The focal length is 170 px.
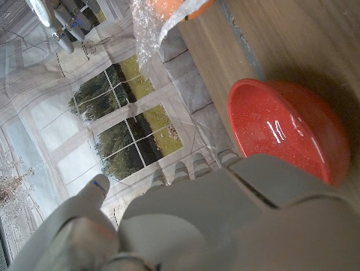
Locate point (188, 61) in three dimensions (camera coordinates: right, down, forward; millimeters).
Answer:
(23, -215, 547)

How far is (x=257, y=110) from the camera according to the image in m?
0.254

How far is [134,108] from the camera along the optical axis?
1.635 feet

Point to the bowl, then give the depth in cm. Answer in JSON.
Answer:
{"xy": [289, 131], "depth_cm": 24.3}

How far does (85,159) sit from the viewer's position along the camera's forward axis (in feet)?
1.532

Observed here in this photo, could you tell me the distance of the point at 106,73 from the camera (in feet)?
1.733

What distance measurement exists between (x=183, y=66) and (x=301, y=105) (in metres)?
0.432

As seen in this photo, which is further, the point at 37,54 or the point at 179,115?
the point at 37,54

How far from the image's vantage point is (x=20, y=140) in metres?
0.492

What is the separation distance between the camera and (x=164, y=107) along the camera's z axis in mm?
512

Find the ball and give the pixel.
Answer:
(185, 7)

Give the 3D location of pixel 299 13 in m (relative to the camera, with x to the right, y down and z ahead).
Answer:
(0.107, -0.103, 0.176)

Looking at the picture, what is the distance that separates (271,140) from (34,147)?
65.9cm

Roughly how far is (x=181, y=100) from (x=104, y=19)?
1.346ft

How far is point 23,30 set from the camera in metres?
0.611

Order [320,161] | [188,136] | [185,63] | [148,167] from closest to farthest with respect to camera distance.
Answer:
[320,161] → [148,167] → [188,136] → [185,63]

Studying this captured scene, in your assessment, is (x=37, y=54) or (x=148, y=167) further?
(x=37, y=54)

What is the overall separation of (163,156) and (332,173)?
0.357 meters

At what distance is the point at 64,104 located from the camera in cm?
49.0
